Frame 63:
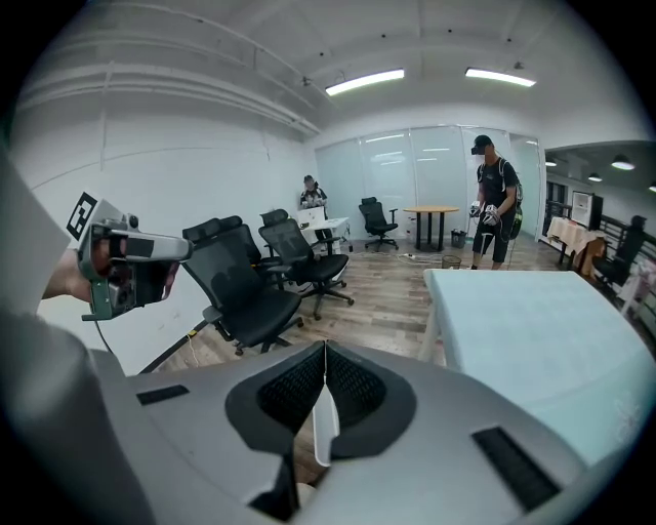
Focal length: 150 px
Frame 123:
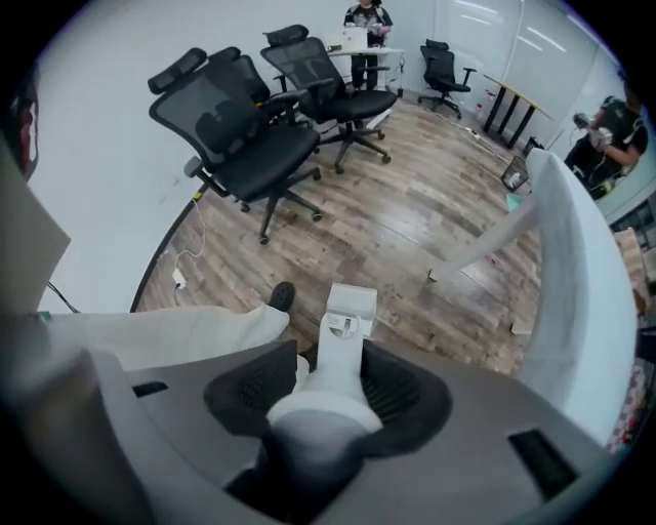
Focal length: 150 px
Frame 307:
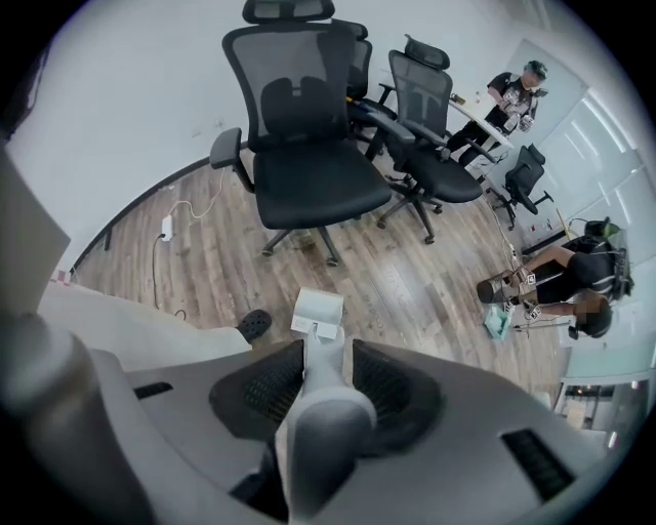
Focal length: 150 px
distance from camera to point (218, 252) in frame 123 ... 1.04 metres
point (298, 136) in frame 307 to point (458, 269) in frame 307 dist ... 1.35 metres
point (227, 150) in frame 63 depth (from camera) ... 1.67 metres
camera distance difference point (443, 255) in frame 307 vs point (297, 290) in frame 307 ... 0.16 metres
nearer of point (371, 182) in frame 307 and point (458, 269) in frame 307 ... point (371, 182) in frame 307
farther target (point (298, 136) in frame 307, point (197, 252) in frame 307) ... point (197, 252) in frame 307
